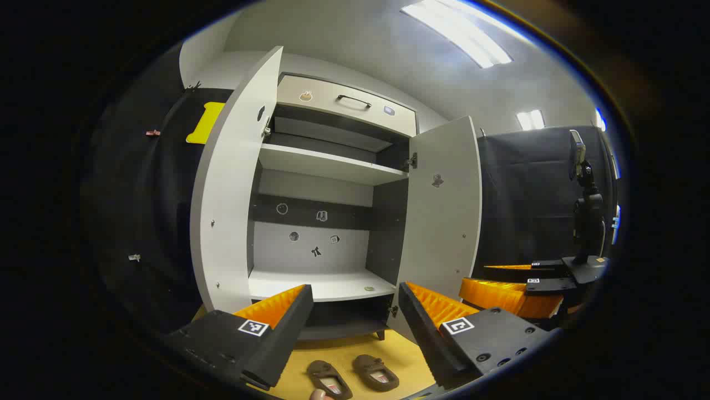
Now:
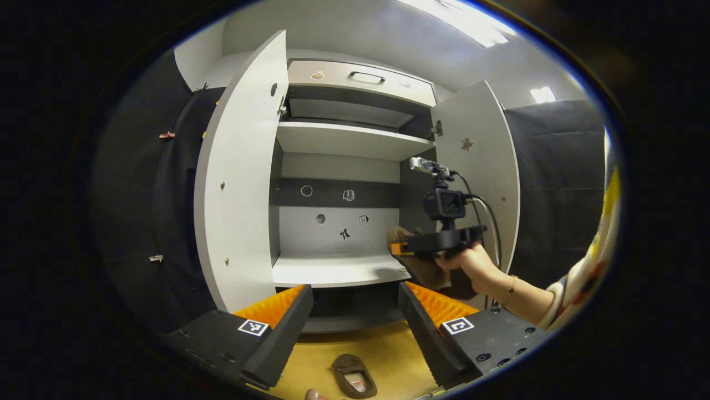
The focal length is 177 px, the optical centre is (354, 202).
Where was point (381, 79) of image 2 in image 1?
[367, 105]
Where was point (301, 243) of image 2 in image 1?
[274, 258]
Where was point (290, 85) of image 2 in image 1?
[278, 104]
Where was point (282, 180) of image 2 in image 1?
[259, 197]
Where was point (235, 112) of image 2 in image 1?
[223, 152]
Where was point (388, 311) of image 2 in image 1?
[355, 324]
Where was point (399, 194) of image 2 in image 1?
[370, 217]
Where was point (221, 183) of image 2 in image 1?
[212, 223]
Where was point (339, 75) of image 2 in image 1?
[327, 97]
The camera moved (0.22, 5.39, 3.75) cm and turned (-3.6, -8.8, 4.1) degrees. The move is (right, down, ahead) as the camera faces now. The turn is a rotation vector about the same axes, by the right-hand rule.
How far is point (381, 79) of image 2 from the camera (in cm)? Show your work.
Match in image 1: (367, 105)
Lens distortion: too large to triangulate
Estimated depth ≈ 46.1 cm
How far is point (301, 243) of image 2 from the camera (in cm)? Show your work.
Match in image 1: (274, 258)
Lens distortion: too large to triangulate
Estimated depth ≈ 66.6 cm
